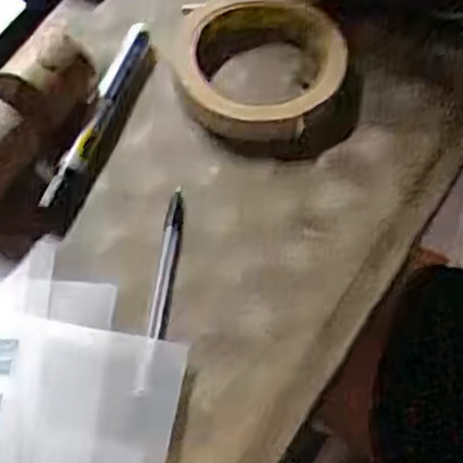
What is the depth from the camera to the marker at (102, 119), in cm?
46.1
